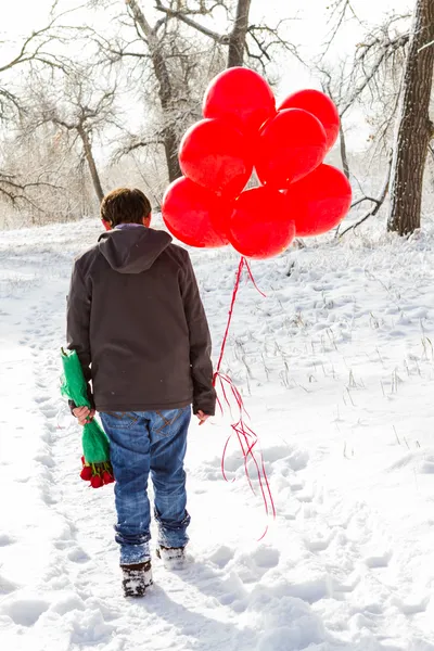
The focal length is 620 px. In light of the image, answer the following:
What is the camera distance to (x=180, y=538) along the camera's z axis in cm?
319

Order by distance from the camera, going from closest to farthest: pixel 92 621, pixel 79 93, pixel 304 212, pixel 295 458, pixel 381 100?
pixel 92 621
pixel 304 212
pixel 295 458
pixel 381 100
pixel 79 93

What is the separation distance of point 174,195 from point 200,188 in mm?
136

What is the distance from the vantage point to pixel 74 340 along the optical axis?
2965mm

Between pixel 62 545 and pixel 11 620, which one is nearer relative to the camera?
pixel 11 620

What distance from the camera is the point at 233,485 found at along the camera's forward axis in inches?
157

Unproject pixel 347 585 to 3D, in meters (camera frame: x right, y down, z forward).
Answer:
(0.60, 1.19, 2.83)

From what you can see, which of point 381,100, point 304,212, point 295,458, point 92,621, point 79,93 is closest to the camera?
point 92,621

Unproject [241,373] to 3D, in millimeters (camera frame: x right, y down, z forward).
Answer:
(239, 473, 6074)

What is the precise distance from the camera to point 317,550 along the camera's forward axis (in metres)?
3.17

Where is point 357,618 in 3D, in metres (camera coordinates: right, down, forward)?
(0.58, 1.20, 2.54)

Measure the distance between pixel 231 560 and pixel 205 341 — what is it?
1.13 meters

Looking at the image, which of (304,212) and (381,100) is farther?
(381,100)

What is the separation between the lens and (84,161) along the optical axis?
85.9 ft

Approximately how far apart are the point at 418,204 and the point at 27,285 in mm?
7930

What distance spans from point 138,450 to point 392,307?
4.92m

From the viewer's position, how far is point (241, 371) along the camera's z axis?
20.1ft

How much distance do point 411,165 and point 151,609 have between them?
30.1ft

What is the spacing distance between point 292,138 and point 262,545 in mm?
2049

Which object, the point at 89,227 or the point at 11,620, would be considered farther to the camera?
the point at 89,227

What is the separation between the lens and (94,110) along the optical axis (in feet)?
87.6

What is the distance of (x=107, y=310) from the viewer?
288 centimetres

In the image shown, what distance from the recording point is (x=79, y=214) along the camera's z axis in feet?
133
